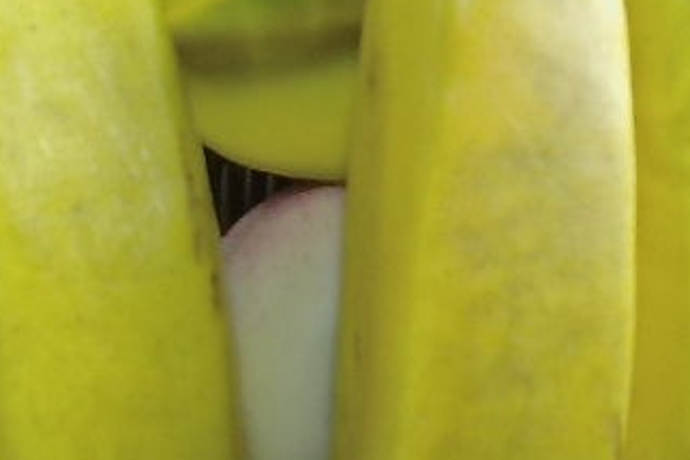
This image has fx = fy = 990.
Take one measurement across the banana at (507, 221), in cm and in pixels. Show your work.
Physical size ~ 4.0 cm
Edge pixels: (349, 208), (630, 232)
Size in pixels = sqrt((630 - 349)**2 + (232 - 208)**2) = 282 px
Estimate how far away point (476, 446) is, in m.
0.127
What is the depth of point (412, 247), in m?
0.127
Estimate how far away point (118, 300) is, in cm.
14.5
